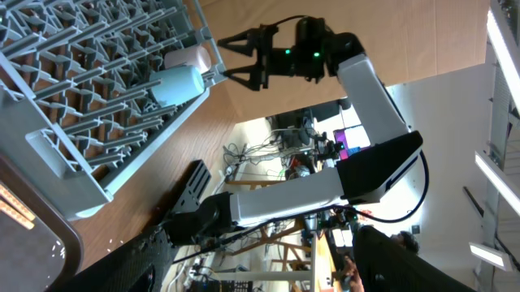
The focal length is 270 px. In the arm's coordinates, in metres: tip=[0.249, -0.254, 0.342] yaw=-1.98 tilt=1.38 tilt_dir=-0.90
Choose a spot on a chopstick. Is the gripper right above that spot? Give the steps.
Chopstick: at (6, 195)
Going straight down, the gripper lands: left of the image
Offset right in the image ≈ 0.058 m
Offset up in the image ≈ 0.094 m
Image right, in the arm's axes = (cos(yaw), sin(yaw)) = (cos(-1.98), sin(-1.98)) = (-0.398, -0.917)
Image up, in the arm's axes = (-sin(yaw), cos(yaw)) = (0.917, -0.398)
Move = offset right × image right + offset up × image up = 0.058 × (-0.398, -0.917) + 0.094 × (0.917, -0.398) = (0.063, -0.091) m
Target = tip + move = (0.249, -0.254) + (0.063, -0.091) = (0.312, -0.345) m
Length of the move = √(0.063² + (-0.091)²) = 0.111 m
Lined up (within 0.02 m)? 0.111 ≥ 0.02, so no
